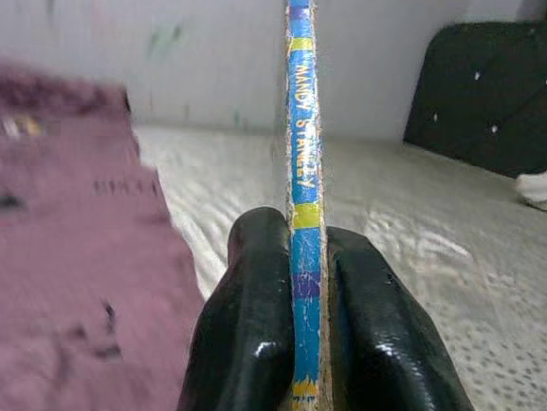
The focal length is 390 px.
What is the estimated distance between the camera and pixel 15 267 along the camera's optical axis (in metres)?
0.392

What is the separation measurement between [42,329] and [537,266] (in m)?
0.684

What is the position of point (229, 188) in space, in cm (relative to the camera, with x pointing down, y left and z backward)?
(-3.4, 8.9, -78.1)

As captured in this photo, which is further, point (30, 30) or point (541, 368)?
point (30, 30)

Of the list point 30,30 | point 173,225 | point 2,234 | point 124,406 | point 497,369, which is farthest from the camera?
point 30,30

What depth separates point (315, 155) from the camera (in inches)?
3.20

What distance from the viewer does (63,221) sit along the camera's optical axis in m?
0.500

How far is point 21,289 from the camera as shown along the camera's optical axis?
1.172ft

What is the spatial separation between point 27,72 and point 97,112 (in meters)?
0.205

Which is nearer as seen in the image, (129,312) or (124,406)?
(124,406)

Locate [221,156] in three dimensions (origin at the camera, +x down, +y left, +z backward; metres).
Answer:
(-0.132, 0.140, -1.033)

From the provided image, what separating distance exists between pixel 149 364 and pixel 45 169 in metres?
0.525

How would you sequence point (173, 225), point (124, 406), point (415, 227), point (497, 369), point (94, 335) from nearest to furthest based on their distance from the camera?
point (124, 406), point (94, 335), point (497, 369), point (173, 225), point (415, 227)

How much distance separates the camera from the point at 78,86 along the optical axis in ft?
3.541

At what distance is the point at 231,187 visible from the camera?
782 mm

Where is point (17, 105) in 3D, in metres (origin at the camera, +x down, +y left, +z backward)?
(-0.261, 0.673, -1.015)

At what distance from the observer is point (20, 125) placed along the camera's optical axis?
2.897 feet

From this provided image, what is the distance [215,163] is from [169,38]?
55.0cm

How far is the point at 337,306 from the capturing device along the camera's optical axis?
0.218 feet

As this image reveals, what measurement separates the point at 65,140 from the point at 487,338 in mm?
856

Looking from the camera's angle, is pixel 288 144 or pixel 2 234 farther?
pixel 2 234

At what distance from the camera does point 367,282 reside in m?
0.066

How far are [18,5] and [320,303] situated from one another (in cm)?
129.7
